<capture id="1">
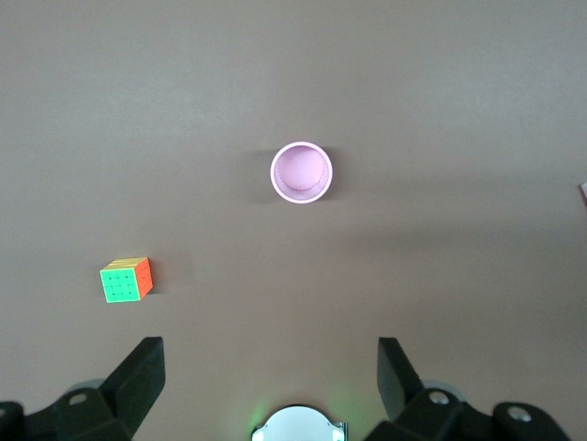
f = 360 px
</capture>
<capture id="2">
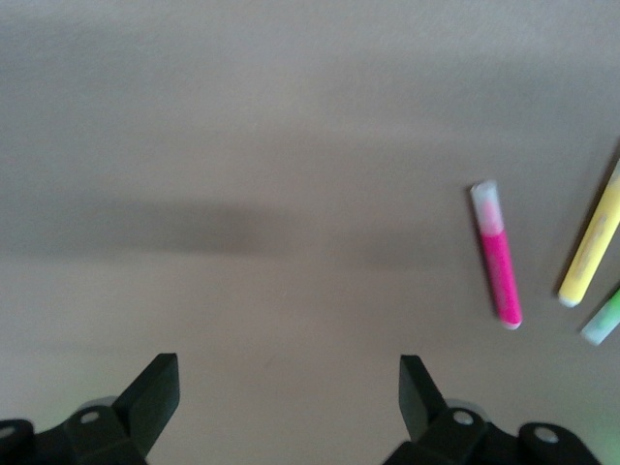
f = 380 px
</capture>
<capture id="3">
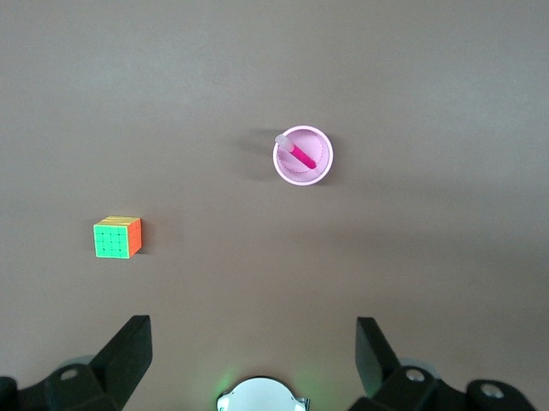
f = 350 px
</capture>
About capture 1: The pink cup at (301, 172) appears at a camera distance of 616 millimetres.
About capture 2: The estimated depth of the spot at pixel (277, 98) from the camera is 219 millimetres.
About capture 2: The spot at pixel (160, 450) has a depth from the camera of 383 millimetres.
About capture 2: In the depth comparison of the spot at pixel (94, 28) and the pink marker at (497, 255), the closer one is the spot at pixel (94, 28).
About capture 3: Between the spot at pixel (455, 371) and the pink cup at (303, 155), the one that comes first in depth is the pink cup at (303, 155).
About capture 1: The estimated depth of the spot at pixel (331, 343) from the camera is 696 millimetres.
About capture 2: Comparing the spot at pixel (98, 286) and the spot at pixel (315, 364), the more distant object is the spot at pixel (315, 364).
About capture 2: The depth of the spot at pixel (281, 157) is 236 millimetres.
